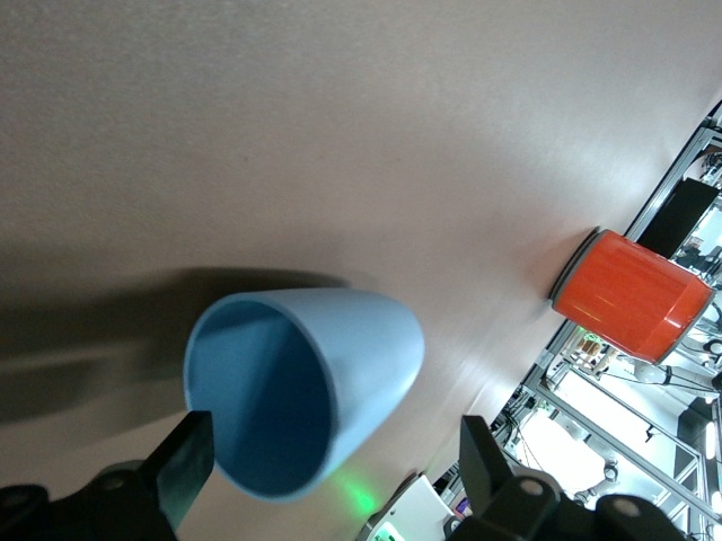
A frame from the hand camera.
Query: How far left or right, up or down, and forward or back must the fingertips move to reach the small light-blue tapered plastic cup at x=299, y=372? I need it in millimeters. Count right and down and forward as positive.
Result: (-22, -9, +56)
